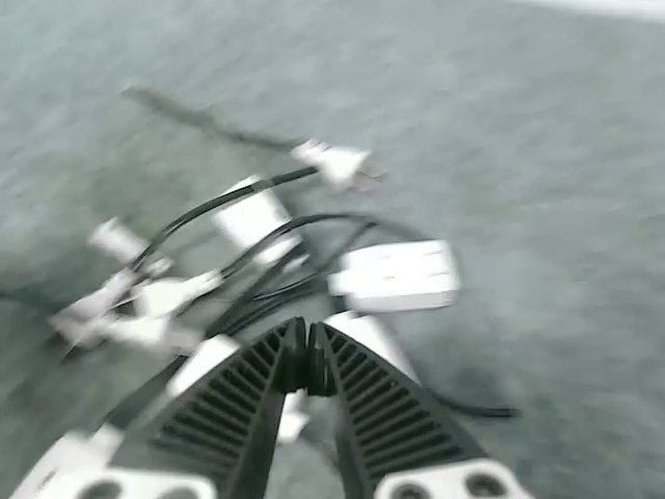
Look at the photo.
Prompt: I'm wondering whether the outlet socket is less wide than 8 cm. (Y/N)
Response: Y.

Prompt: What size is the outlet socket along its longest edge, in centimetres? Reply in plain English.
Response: The span of the outlet socket along its longest direction is 6.9 cm.

